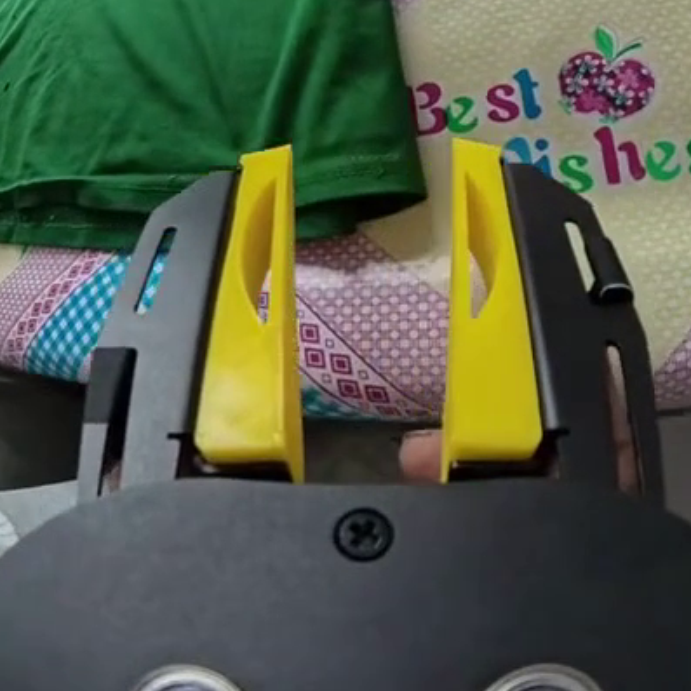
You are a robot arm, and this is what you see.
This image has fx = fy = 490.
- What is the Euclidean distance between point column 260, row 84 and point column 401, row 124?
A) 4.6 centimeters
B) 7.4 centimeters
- B) 7.4 centimeters
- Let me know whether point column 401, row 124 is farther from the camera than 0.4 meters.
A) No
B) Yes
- A) No
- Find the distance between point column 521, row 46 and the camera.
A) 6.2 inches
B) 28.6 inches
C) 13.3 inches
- A) 6.2 inches
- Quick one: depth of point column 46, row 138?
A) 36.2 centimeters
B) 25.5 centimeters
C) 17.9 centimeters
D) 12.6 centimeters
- B) 25.5 centimeters
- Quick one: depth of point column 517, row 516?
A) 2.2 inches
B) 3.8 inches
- A) 2.2 inches
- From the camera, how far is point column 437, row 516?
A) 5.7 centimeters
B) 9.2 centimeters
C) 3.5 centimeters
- A) 5.7 centimeters
